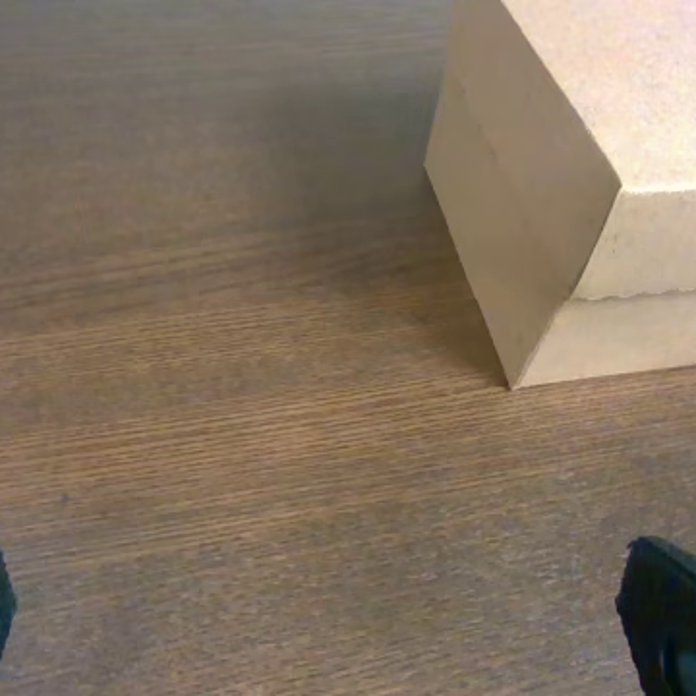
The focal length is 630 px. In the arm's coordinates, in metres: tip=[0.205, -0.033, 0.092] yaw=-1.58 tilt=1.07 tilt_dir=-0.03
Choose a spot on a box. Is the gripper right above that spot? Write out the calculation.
Box: pixel (685, 151)
Spot straight below the gripper: (307, 675)
Error right in the picture ≈ 0.096 m
Error up in the picture ≈ 0.111 m
Picture right, in the arm's axes = (cos(yaw), sin(yaw)) = (cos(-1.58), sin(-1.58)) = (-0.009, -1.000)
Picture up, in the arm's axes = (-sin(yaw), cos(yaw)) = (1.000, -0.009)
Move = error right * picture right + error up * picture up = 0.096 * (-0.009, -1.000) + 0.111 * (1.000, -0.009) = (0.110, -0.097) m
Target = tip + move = (0.205, -0.033) + (0.110, -0.097) = (0.315, -0.130) m
Length of the move = sqrt(0.110^2 + (-0.097)^2) = 0.147 m
Lined up (within 0.02 m)? 0.147 >= 0.02, so no
